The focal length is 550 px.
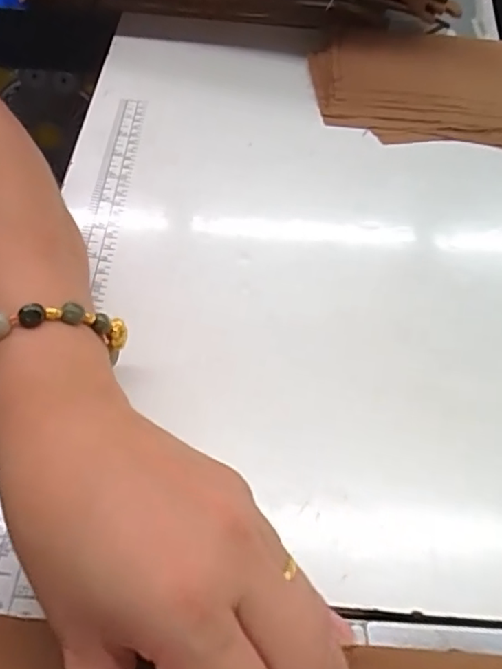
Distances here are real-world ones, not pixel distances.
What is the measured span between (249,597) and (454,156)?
380mm

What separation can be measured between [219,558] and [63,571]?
0.160 ft

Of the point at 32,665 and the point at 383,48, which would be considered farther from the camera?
the point at 383,48

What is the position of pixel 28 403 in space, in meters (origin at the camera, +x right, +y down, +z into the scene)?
(-0.083, 0.025, 0.207)

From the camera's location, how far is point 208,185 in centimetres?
49.0

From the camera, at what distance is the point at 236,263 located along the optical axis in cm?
54.2

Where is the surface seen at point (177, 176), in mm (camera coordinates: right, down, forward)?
(-69, -148, 490)

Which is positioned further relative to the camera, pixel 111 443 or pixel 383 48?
pixel 383 48

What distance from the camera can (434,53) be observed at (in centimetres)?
48.7

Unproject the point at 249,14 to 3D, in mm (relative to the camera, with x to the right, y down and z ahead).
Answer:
(0, -328, 511)

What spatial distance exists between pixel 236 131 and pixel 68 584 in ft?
1.19

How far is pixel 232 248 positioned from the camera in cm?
53.6

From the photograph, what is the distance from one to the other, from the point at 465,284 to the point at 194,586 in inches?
15.90

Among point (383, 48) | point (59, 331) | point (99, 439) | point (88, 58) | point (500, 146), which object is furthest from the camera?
point (88, 58)

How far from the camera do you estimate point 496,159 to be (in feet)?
1.46

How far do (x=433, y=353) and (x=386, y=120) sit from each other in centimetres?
21.8

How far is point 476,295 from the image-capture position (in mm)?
503

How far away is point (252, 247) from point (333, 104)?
0.505ft

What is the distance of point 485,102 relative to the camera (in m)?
0.45

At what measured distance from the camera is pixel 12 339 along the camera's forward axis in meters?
0.22

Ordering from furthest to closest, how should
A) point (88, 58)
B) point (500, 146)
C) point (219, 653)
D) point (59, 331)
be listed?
point (88, 58) > point (500, 146) > point (59, 331) > point (219, 653)

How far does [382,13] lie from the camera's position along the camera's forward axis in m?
0.50
